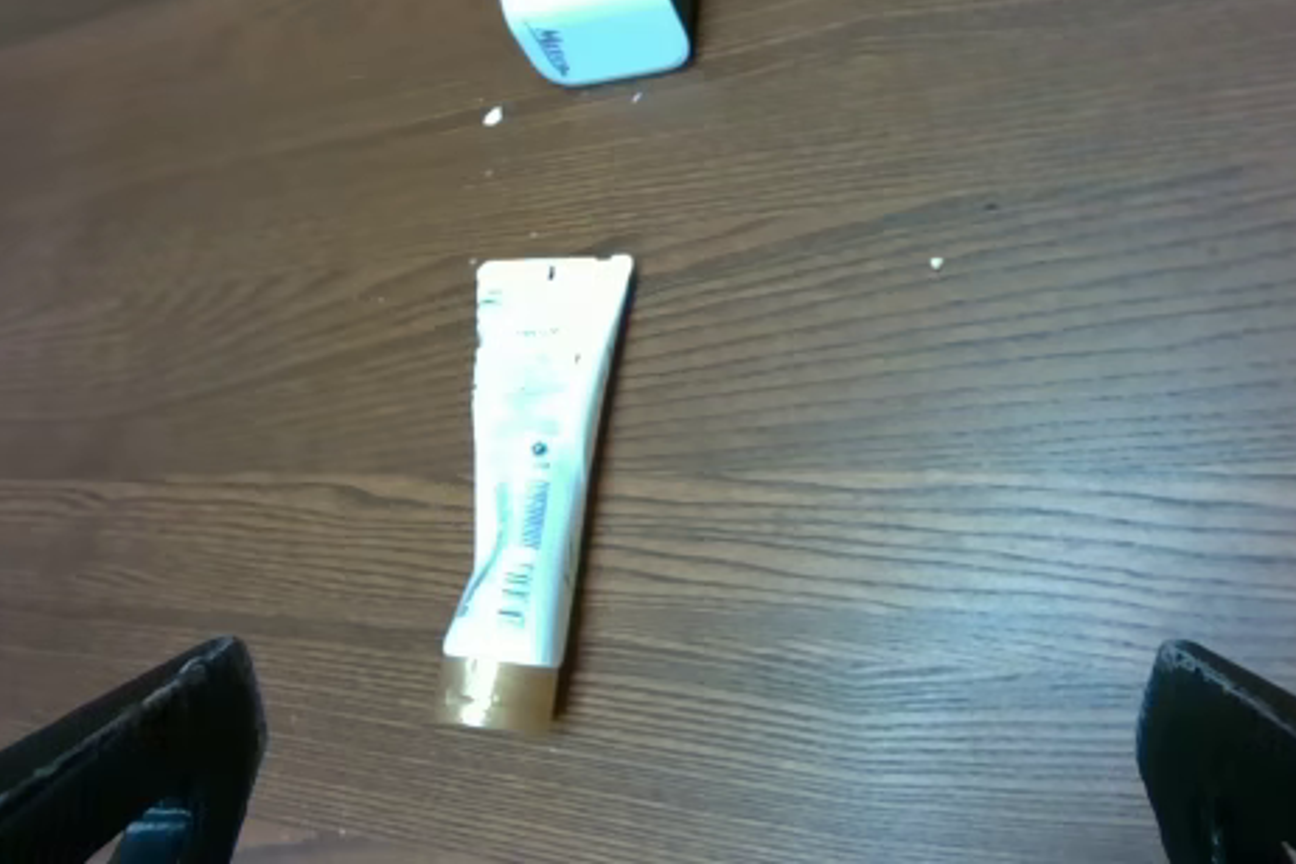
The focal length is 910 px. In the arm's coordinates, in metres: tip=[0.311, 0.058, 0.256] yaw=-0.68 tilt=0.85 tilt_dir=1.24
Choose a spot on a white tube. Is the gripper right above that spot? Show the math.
White tube: pixel (551, 301)
Going straight down, the gripper lands at: (959, 691)
Offset right in the picture ~ -0.173 m
Offset up in the picture ~ 0.175 m
Picture right, in the arm's axes = (cos(yaw), sin(yaw)) = (cos(-0.68), sin(-0.68)) = (0.778, -0.629)
Picture up, in the arm's axes = (-sin(yaw), cos(yaw)) = (0.629, 0.778)
Move = offset right * picture right + offset up * picture up = -0.173 * (0.778, -0.629) + 0.175 * (0.629, 0.778) = (-0.025, 0.245) m
Goal = tip + move = (0.311, 0.058) + (-0.025, 0.245) = (0.286, 0.303) m
Distance to move = sqrt((-0.025)**2 + 0.245**2) = 0.246 m
Lined up (within 0.02 m)? 0.246 >= 0.02, so no
